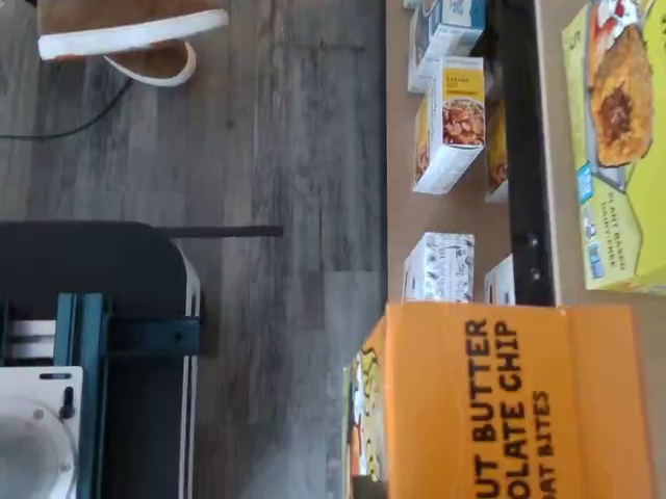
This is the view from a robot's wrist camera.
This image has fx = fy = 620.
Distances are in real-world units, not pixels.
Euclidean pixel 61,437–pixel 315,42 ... 0.837m
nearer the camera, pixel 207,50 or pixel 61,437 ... Pixel 61,437
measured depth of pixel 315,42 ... 1.168m
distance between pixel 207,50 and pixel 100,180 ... 0.307m
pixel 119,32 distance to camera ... 0.939m
